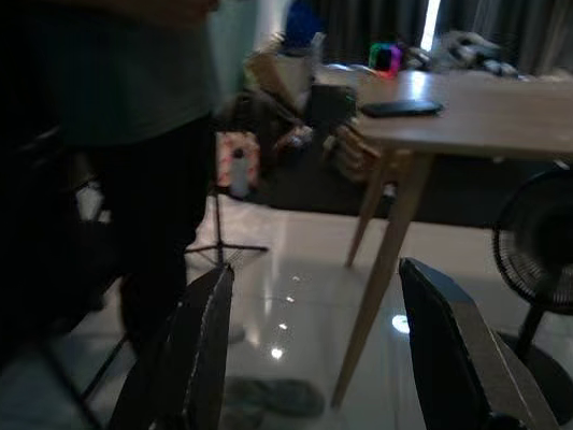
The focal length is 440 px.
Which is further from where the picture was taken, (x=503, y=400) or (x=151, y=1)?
(x=151, y=1)

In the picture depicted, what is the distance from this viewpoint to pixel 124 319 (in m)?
0.846

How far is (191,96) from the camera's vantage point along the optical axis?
692mm

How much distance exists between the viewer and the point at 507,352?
7.6 cm

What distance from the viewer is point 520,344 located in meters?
1.030

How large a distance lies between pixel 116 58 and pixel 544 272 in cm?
87.8

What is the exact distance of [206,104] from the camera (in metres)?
0.730

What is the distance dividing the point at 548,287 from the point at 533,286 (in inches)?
1.06

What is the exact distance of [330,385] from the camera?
1030 millimetres

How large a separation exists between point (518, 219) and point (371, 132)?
0.401 meters

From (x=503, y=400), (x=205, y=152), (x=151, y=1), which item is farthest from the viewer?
(x=205, y=152)

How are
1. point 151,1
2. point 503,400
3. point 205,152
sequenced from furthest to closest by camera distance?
1. point 205,152
2. point 151,1
3. point 503,400

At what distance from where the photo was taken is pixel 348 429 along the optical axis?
0.931 meters

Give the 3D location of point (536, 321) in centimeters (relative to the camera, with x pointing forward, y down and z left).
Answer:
(98.5, 24.2, -56.4)

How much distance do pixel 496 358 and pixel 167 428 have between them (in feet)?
0.180

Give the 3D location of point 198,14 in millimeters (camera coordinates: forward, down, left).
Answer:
(550, -252, 111)

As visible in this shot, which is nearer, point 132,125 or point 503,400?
point 503,400

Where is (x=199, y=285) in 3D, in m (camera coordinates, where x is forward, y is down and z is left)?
(0.097, 0.016, 0.019)

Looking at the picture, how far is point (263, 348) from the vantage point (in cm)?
113.5

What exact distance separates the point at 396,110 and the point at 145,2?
48.3 centimetres

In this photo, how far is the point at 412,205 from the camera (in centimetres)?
84.5

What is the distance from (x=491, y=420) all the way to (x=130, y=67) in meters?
0.627

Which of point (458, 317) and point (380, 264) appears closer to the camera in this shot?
point (458, 317)
